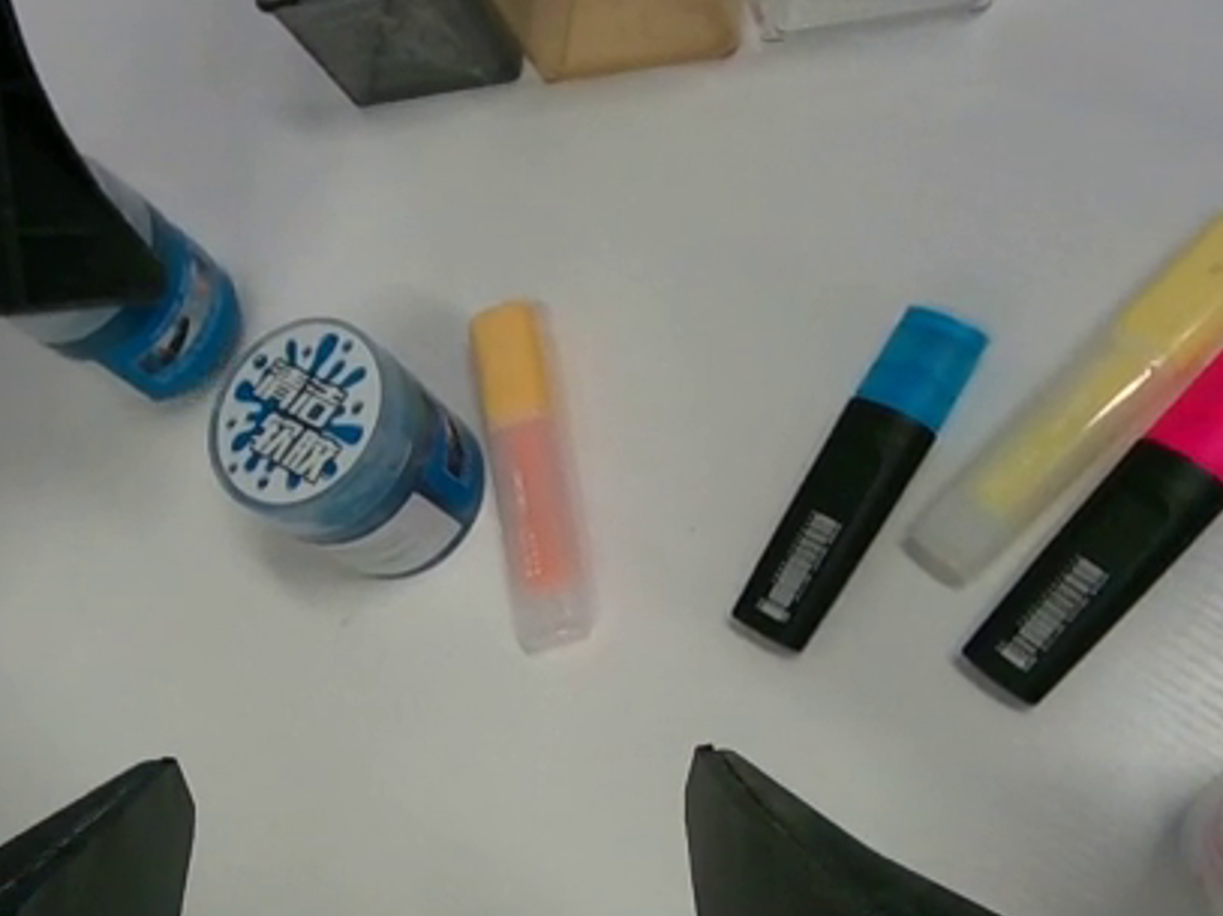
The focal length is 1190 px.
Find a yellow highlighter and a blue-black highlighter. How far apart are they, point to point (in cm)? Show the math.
Yellow highlighter: pixel (1104, 394), depth ≈ 31.2 cm
Blue-black highlighter: pixel (857, 476), depth ≈ 33.4 cm
Gap across the image ≈ 6.2 cm
Depth gap = 33.4 − 31.2 = 2.2 cm
Straight-line distance = √(gap across the image² + depth gap²) = √(6.2² + 2.2²) = 6.6 cm
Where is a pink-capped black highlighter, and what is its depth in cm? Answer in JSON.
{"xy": [1134, 527], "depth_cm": 30.0}
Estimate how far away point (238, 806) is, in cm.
41.3
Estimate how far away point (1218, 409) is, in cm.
29.7
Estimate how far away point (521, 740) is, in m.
0.374
